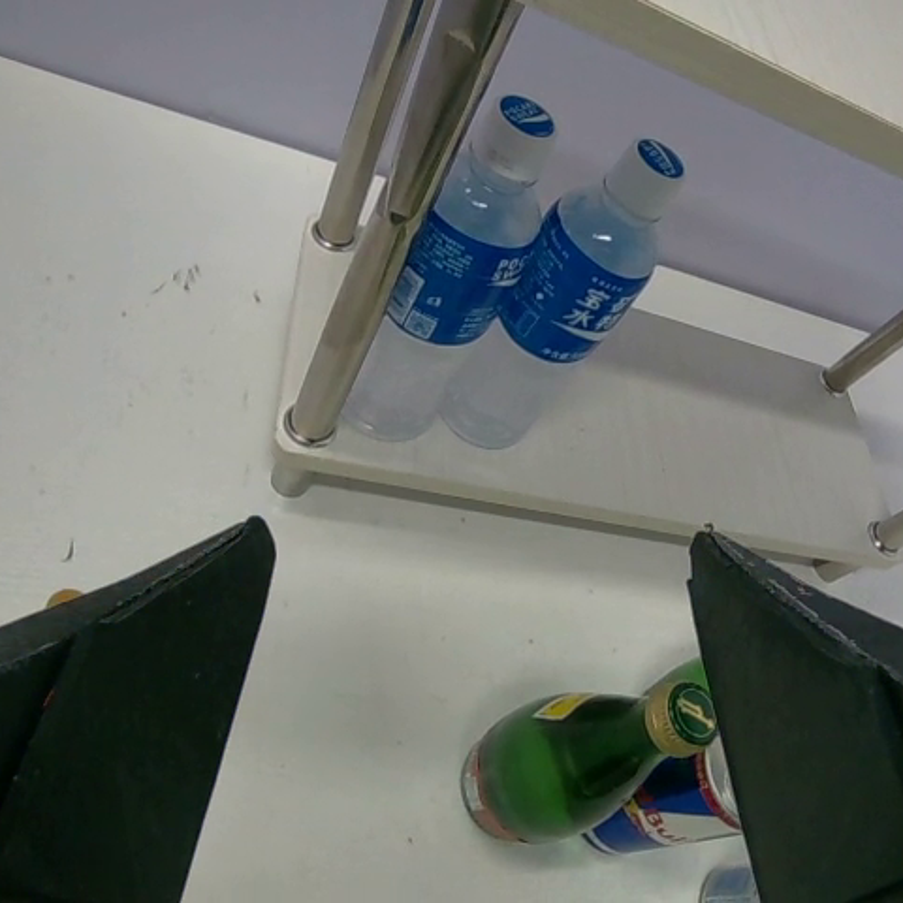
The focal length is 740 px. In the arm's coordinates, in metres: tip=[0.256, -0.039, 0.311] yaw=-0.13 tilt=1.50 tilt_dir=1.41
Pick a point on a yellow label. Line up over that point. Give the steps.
Yellow label: pixel (561, 706)
Spot straight below the gripper: (251, 796)
Gap right in the image ≈ 0.125 m
Gap up in the image ≈ 0.036 m
Image right, in the arm's axes = (cos(yaw), sin(yaw)) = (cos(-0.13), sin(-0.13)) = (0.992, -0.130)
Image up, in the arm's axes = (-sin(yaw), cos(yaw)) = (0.130, 0.992)
Move = gap right * image right + gap up * image up = 0.125 * (0.992, -0.130) + 0.036 * (0.130, 0.992) = (0.129, 0.019) m
New position = tip + move = (0.256, -0.039) + (0.129, 0.019) = (0.385, -0.020) m
Length of the move = sqrt(0.129^2 + 0.019^2) = 0.130 m
Already lined up (within 0.02 m)? 0.130 >= 0.02, so no
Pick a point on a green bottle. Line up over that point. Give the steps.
Green bottle: pixel (561, 760)
Spot straight below the gripper: (251, 796)
Gap right in the image ≈ 0.121 m
Gap up in the image ≈ 0.009 m
Image right, in the arm's axes = (cos(yaw), sin(yaw)) = (cos(-0.13), sin(-0.13)) = (0.992, -0.130)
Image up, in the arm's axes = (-sin(yaw), cos(yaw)) = (0.130, 0.992)
Move = gap right * image right + gap up * image up = 0.121 * (0.992, -0.130) + 0.009 * (0.130, 0.992) = (0.121, -0.007) m
New position = tip + move = (0.256, -0.039) + (0.121, -0.007) = (0.377, -0.046) m
Length of the move = sqrt(0.121^2 + (-0.007)^2) = 0.121 m
Already lined up (within 0.02 m)? 0.121 >= 0.02, so no
